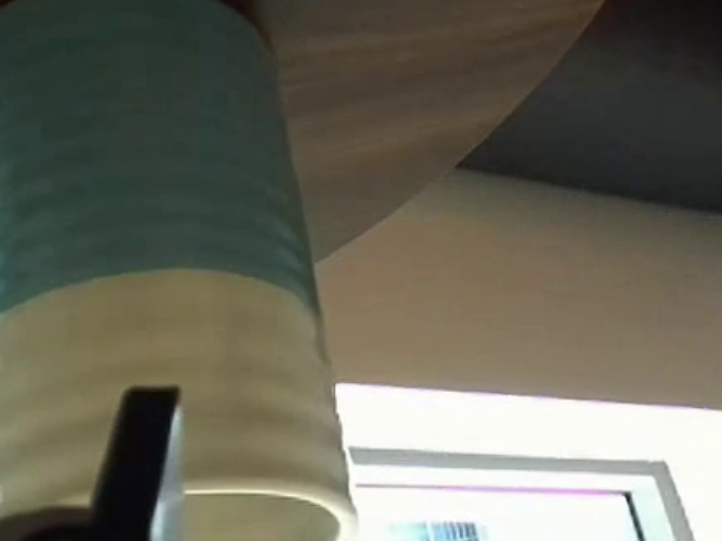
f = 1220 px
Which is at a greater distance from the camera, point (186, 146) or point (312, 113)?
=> Point (312, 113).
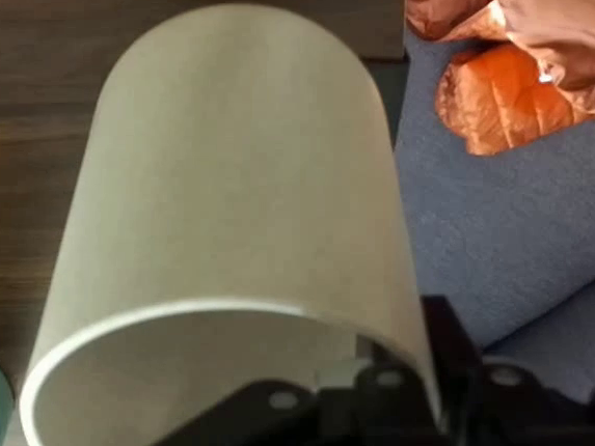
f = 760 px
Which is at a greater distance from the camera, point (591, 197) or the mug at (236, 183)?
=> Point (591, 197).
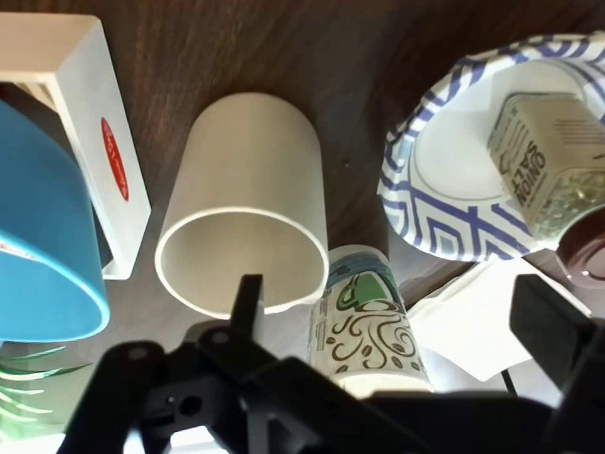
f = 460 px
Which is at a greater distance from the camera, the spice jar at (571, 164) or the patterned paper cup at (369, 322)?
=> The patterned paper cup.
